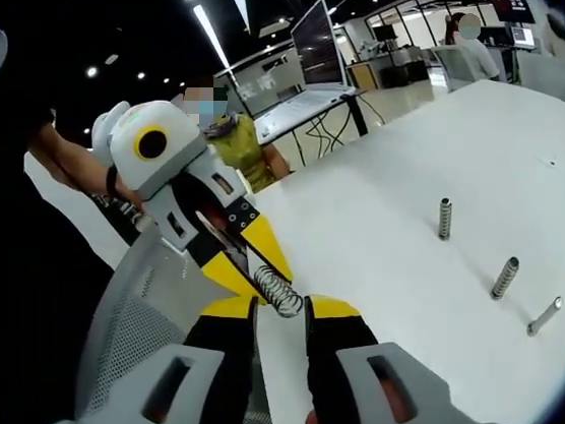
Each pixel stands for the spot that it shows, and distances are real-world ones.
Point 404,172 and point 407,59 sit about 5204 millimetres from each other.
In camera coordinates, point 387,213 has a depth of 302 millimetres.
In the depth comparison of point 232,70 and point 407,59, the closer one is point 407,59.
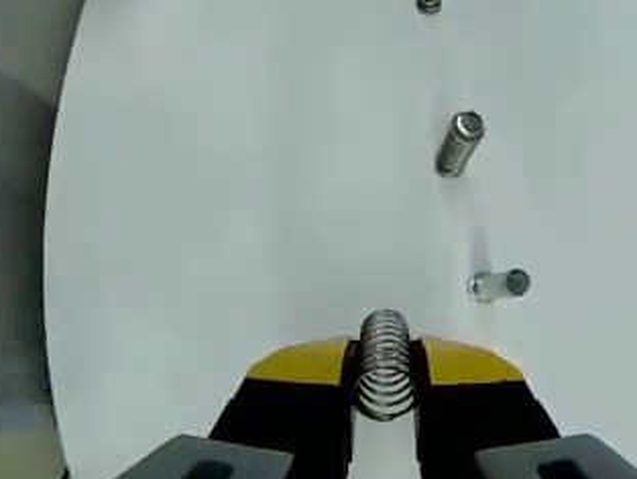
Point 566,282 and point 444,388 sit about 158 millimetres from each other.
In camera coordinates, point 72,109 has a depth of 263 millimetres.
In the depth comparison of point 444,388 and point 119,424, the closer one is point 444,388.
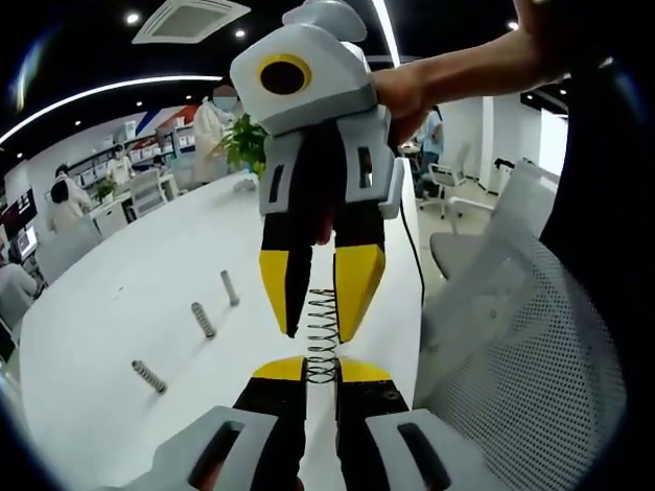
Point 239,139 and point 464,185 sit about 4610 millimetres from each other.
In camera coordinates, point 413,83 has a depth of 136 millimetres.
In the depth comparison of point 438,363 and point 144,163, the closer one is point 438,363.
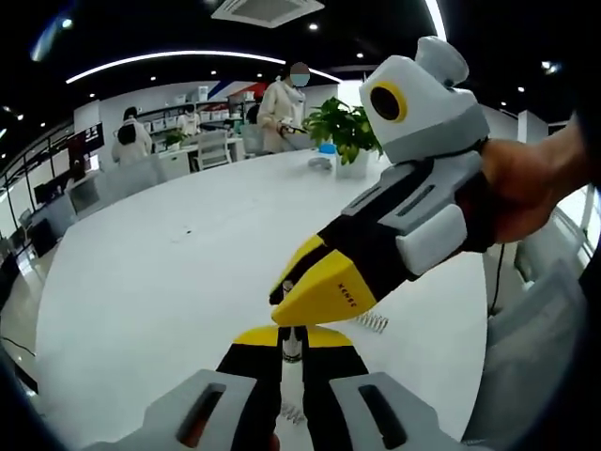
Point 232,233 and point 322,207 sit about 241 millimetres from each other.
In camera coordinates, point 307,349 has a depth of 77 millimetres.
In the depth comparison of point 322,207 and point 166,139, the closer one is point 322,207.
